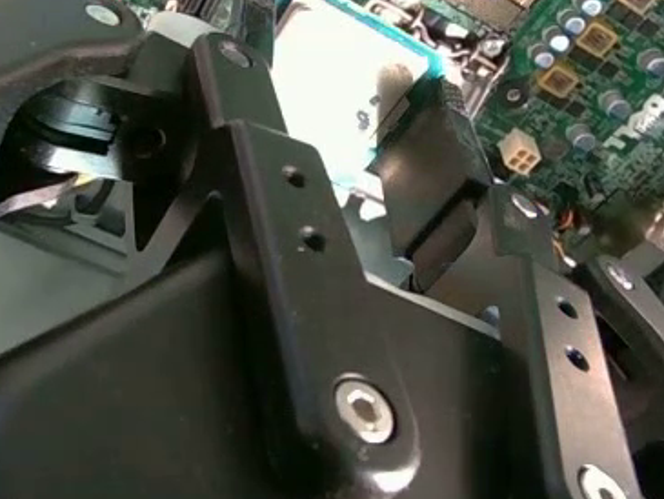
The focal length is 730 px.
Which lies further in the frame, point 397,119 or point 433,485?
point 397,119

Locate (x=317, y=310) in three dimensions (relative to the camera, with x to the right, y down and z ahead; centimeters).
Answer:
(-0.2, 0.6, 7.5)

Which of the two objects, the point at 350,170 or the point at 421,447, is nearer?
the point at 421,447

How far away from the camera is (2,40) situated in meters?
0.089

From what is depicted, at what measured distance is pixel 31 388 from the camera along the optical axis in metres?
0.061

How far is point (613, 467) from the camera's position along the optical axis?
8.2cm

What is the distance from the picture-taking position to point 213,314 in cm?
7.8

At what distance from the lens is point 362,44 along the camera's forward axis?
149 mm

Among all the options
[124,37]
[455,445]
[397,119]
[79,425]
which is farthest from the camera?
[397,119]

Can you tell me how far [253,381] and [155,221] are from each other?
51 mm

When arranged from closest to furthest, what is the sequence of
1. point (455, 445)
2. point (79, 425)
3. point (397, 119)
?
point (79, 425)
point (455, 445)
point (397, 119)

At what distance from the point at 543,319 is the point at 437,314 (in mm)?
14

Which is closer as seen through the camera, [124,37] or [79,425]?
[79,425]

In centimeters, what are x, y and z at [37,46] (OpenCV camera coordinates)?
(-3.9, -2.7, 9.2)

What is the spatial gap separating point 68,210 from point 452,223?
0.214 meters

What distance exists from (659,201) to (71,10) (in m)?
0.249

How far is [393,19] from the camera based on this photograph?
9.25 inches

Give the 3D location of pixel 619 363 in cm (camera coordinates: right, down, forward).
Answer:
(4.9, 1.9, 12.7)

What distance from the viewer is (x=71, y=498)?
0.184 feet

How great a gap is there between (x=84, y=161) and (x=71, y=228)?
210 millimetres

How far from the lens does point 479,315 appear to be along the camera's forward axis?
0.370 ft

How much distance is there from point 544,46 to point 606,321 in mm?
140

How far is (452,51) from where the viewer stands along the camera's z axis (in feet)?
0.793
